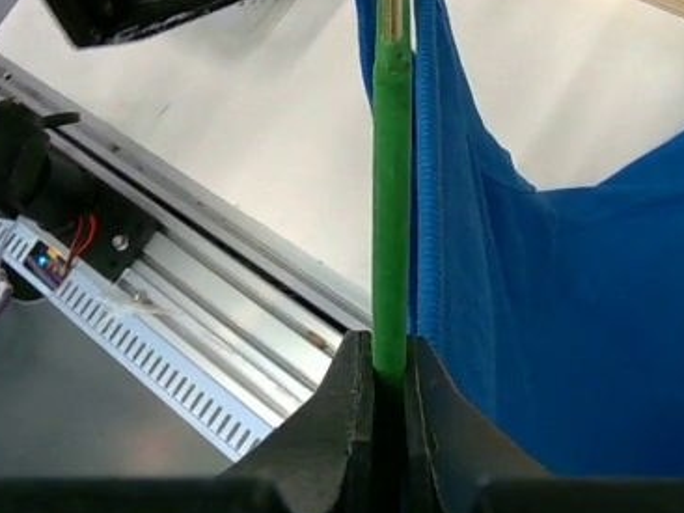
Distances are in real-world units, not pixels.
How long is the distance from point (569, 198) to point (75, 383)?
454mm

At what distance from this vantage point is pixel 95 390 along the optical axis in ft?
2.150

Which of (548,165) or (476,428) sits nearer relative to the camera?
(476,428)

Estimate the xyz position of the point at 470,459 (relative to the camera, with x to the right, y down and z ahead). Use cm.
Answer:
(1.4, 2.3, 8.1)

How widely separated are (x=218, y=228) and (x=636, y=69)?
14.76 inches

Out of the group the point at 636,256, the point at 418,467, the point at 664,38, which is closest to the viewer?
the point at 418,467

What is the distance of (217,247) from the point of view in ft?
2.136

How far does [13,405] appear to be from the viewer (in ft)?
2.247

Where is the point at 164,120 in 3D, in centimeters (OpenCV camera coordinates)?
(-17.0, -13.2, 71.8)

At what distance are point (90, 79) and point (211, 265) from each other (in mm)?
274

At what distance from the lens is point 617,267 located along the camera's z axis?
507 mm

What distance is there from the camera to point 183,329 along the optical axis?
63.8cm

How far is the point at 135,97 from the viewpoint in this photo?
742mm

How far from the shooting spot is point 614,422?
1.595 ft

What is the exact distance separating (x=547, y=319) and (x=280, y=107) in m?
0.313

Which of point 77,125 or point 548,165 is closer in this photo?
point 548,165

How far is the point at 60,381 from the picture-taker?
0.673m

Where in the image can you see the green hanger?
(386, 211)
